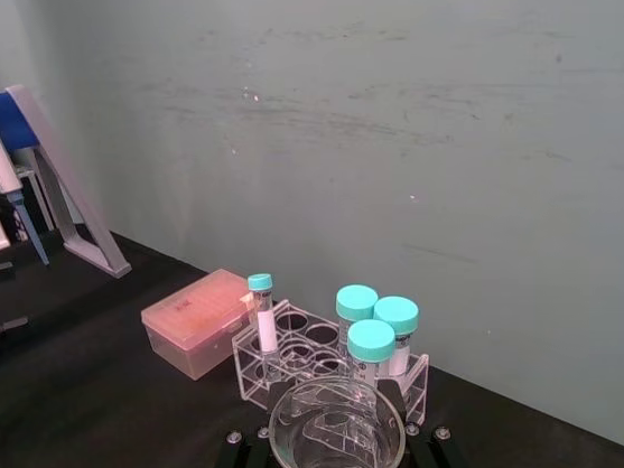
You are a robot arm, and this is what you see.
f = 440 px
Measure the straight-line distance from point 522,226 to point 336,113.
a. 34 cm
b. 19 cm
a. 34 cm
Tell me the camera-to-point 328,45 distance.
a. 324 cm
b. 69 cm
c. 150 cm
b. 69 cm
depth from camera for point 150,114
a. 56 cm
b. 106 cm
b. 106 cm
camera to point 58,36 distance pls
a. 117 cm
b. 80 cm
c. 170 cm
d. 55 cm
a. 117 cm
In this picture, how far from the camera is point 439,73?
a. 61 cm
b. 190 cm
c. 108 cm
a. 61 cm
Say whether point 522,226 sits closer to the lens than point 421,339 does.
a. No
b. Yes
b. Yes
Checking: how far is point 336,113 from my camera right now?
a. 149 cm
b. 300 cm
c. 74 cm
c. 74 cm
